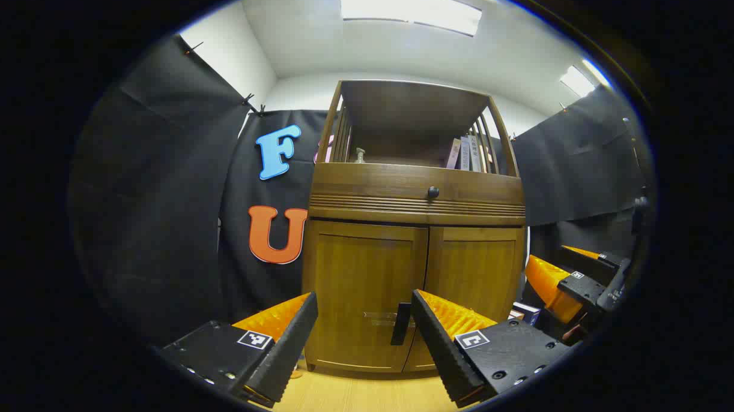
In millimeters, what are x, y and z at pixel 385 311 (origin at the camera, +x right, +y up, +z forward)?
(39, -258, 355)

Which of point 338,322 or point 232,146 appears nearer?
point 338,322

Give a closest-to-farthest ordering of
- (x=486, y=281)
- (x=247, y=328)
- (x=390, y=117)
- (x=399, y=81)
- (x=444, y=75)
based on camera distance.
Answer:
(x=247, y=328)
(x=486, y=281)
(x=399, y=81)
(x=390, y=117)
(x=444, y=75)

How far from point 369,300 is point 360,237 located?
15.6cm

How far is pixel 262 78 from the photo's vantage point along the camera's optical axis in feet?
3.890

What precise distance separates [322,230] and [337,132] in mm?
392

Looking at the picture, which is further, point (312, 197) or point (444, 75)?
point (444, 75)

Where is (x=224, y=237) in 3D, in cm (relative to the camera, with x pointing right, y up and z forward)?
(-63.1, -15.6, 67.2)

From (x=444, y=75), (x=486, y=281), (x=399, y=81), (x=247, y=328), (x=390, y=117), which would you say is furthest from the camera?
(x=444, y=75)

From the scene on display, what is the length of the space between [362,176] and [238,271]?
0.742 metres

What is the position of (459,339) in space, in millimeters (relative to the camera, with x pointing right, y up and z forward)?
(43, -71, 61)

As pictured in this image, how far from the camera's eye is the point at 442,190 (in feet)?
1.269

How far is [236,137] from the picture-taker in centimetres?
73.1

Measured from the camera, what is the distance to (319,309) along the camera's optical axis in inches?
14.03

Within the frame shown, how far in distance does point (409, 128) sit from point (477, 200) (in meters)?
0.540

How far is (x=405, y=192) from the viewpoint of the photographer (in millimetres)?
391

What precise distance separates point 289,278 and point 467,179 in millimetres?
764

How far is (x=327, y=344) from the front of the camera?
1.137 feet

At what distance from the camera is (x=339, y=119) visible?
1.931 feet

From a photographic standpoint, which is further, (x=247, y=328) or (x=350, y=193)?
(x=350, y=193)

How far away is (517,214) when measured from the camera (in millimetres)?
356

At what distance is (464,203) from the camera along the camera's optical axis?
1.233 ft

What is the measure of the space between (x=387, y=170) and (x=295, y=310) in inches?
14.12
